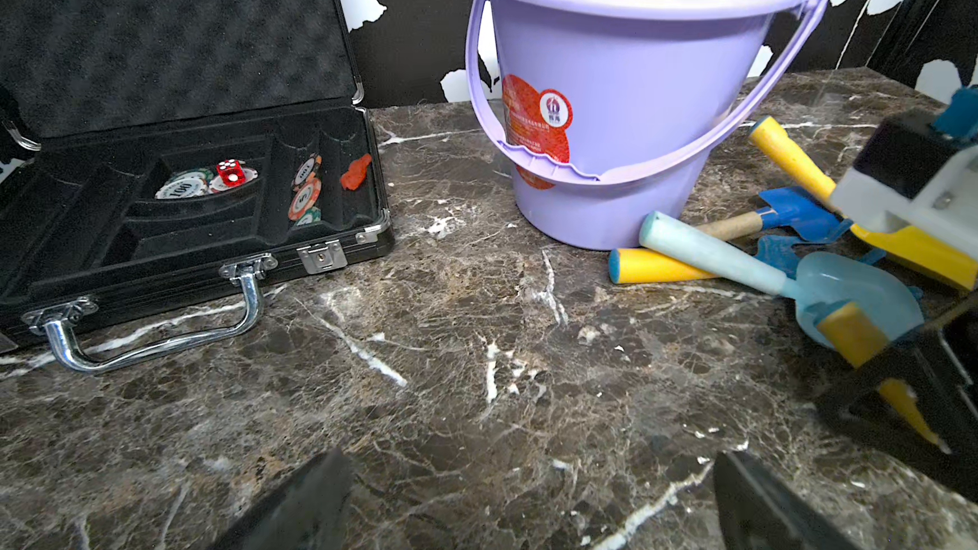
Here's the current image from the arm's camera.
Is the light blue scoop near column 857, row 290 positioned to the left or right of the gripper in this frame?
right
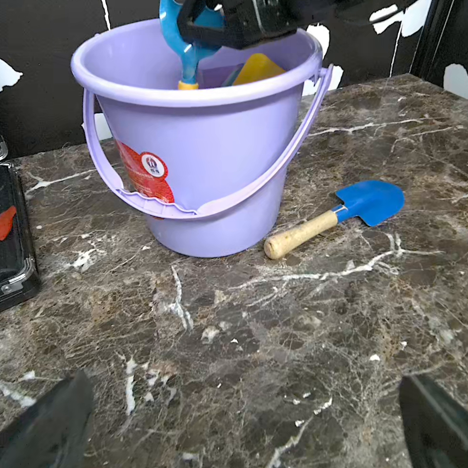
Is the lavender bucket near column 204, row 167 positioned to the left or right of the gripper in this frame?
left
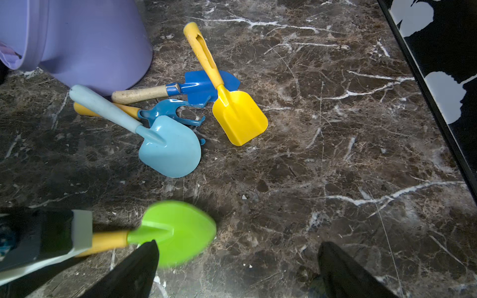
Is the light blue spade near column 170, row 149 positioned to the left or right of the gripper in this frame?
left
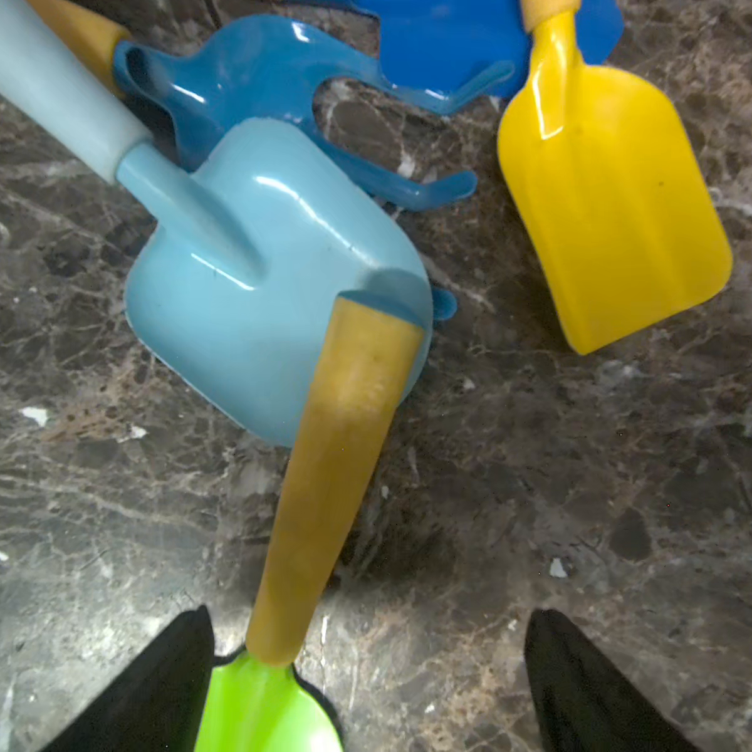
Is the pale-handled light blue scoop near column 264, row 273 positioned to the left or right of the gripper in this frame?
left
